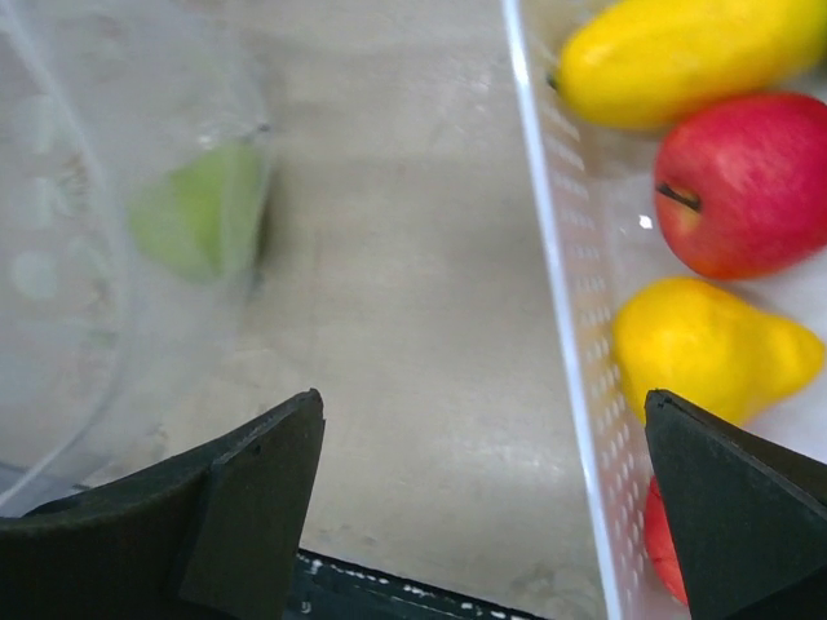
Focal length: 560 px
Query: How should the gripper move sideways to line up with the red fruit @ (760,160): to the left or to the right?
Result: right
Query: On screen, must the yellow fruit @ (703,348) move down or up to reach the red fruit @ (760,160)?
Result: up
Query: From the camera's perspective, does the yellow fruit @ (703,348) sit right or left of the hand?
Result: right
